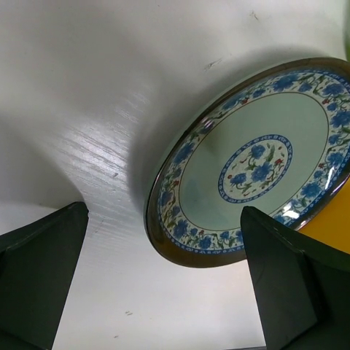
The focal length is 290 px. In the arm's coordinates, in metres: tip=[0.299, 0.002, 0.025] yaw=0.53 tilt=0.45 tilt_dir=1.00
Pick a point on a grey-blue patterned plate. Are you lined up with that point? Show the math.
Grey-blue patterned plate: at (261, 160)
Going straight down, the gripper lands at: (159, 204)
Offset right in the image ≈ 0.068 m
Offset up in the image ≈ 0.005 m
Image right, in the arm's axes = (cos(yaw), sin(yaw)) = (cos(0.53), sin(0.53)) = (0.863, 0.506)
Image up, in the arm's axes = (-sin(yaw), cos(yaw)) = (-0.506, 0.863)
Move = offset right * image right + offset up * image up = 0.068 * (0.863, 0.506) + 0.005 * (-0.506, 0.863) = (0.056, 0.039) m
New position = tip + move = (0.299, 0.002) + (0.056, 0.039) = (0.355, 0.041) m
Distance to move = sqrt(0.056^2 + 0.039^2) = 0.068 m
Lined up (within 0.02 m)? 0.068 >= 0.02, so no
